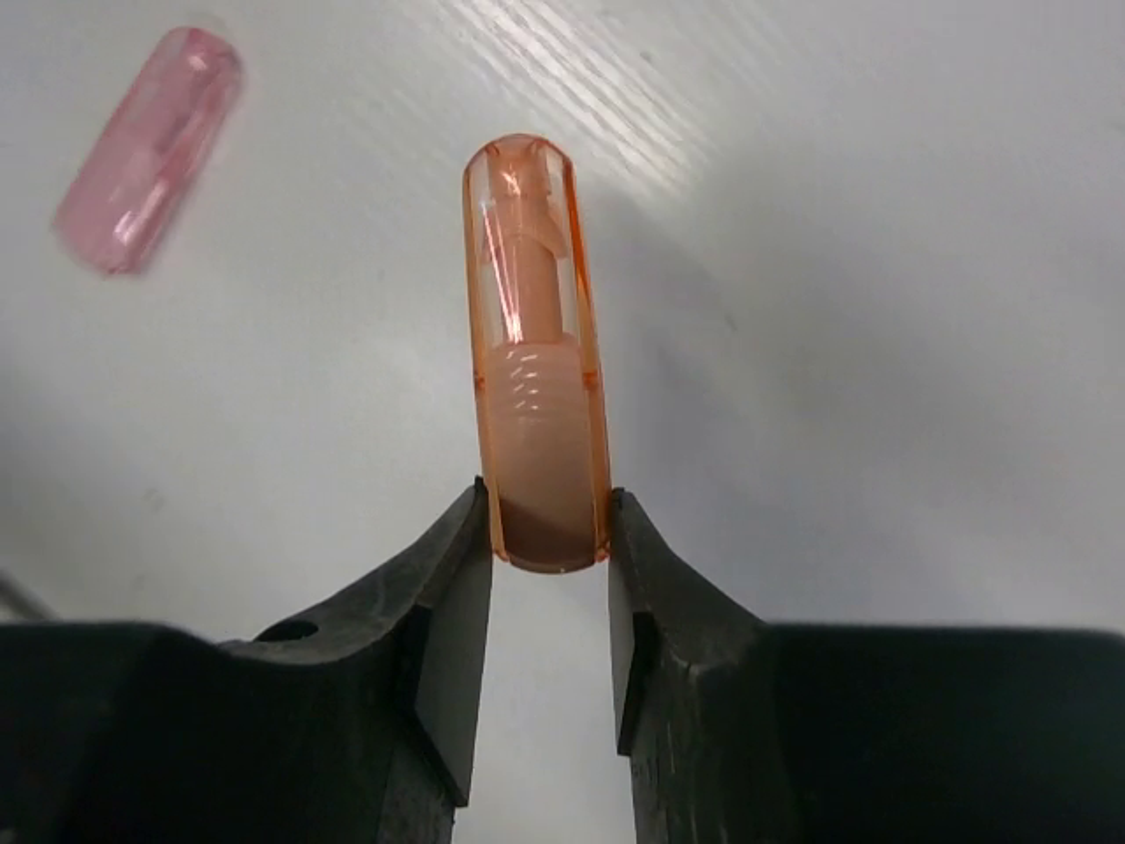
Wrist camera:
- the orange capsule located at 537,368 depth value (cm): 11.3
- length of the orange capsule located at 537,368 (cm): 7.5
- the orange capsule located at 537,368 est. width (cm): 2.1
